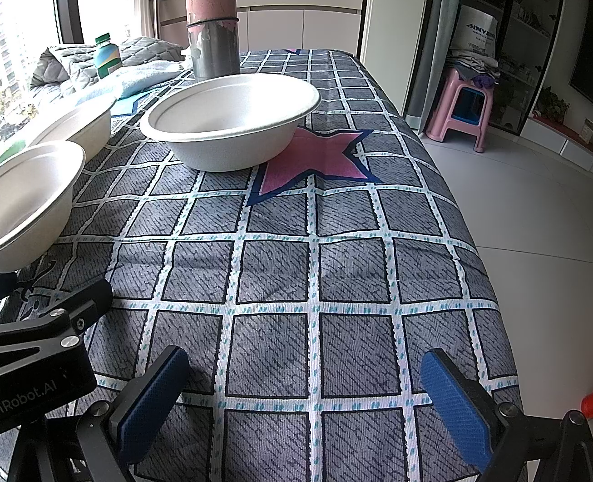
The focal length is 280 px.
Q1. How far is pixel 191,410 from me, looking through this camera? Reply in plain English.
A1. 3.6 inches or so.

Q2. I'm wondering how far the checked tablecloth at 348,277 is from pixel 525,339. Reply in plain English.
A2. It comes to 36.0 inches.

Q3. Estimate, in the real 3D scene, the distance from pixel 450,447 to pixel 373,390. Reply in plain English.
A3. Straight line: 1.7 inches.

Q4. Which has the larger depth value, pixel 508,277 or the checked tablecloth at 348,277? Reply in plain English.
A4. Pixel 508,277 is farther.

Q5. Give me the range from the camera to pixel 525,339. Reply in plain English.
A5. 24.9 inches, roughly.

